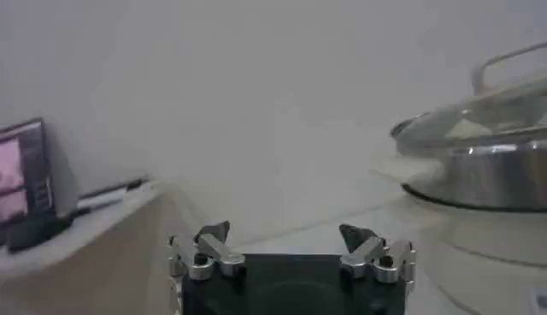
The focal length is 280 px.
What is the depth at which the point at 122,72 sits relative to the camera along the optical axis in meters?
0.682

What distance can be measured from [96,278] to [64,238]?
1.339 feet

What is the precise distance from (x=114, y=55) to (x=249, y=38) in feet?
1.091

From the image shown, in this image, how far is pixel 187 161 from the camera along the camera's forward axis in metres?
0.713

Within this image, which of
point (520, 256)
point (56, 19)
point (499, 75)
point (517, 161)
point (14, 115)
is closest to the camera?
point (517, 161)

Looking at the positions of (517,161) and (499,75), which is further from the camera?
(499,75)

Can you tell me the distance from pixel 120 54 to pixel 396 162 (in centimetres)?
66.4

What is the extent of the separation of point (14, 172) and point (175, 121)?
425 millimetres

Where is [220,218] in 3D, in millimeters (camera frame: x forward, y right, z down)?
(735, -132, 158)

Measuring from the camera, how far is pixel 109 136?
718 millimetres

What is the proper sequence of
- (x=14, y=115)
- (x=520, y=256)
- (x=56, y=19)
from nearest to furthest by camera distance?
1. (x=520, y=256)
2. (x=56, y=19)
3. (x=14, y=115)

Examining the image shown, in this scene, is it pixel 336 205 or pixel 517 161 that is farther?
pixel 336 205

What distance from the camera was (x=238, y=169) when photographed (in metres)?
0.706

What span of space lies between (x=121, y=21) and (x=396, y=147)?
66.6cm

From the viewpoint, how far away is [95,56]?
0.681 m

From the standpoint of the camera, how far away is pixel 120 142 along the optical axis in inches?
28.27

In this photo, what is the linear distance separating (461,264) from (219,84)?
0.569 metres

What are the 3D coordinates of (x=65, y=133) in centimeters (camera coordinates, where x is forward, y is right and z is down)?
(72.5, -53.5, -6.2)

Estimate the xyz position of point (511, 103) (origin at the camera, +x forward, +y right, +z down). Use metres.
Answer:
(0.430, 0.368, -0.084)

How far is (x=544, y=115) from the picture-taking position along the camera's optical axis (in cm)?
40.4

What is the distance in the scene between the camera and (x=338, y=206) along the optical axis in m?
0.700

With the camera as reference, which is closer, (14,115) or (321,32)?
(321,32)

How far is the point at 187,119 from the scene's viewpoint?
2.269ft
